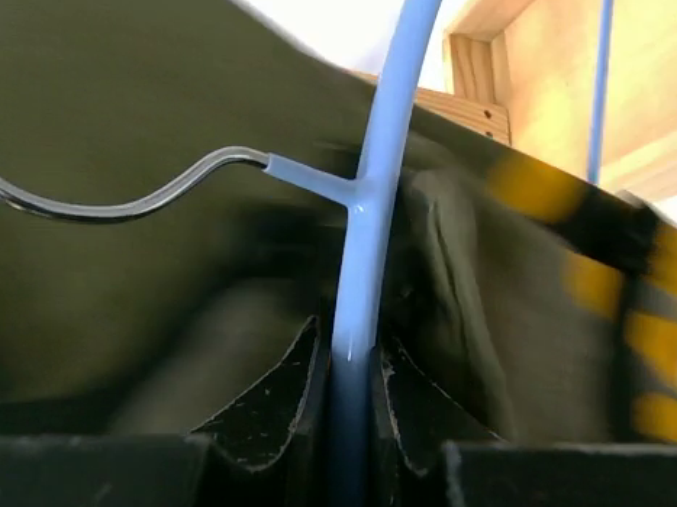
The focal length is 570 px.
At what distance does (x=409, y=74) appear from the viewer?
12.3 cm

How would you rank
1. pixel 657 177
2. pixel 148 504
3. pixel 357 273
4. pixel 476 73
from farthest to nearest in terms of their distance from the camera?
pixel 476 73 > pixel 657 177 > pixel 357 273 > pixel 148 504

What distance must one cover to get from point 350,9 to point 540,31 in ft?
1.085

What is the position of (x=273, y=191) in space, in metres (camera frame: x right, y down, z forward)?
(-0.017, -0.017, 0.155)

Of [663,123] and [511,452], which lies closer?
[511,452]

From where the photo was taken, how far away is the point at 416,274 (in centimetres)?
14.0

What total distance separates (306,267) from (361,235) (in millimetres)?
36

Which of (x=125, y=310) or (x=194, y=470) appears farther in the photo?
(x=125, y=310)

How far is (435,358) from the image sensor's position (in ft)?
0.449

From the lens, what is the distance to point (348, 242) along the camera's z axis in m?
0.119

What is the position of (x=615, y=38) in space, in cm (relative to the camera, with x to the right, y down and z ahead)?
(20.3, -15.8, 40.2)

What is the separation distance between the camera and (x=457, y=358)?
13.6 cm

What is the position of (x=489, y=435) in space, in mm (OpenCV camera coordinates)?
(21, 25, 78)

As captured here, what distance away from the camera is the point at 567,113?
44.4 centimetres

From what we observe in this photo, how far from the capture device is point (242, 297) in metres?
0.151

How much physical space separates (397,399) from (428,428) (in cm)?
1.2

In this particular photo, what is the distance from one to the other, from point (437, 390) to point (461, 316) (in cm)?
4.1

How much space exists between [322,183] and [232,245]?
4.0cm

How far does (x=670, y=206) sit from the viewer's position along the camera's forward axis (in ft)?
1.162

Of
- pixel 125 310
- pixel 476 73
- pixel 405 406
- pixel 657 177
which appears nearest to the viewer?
pixel 405 406

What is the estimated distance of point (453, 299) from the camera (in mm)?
135

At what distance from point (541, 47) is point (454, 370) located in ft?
1.411

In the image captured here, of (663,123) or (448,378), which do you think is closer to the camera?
(448,378)
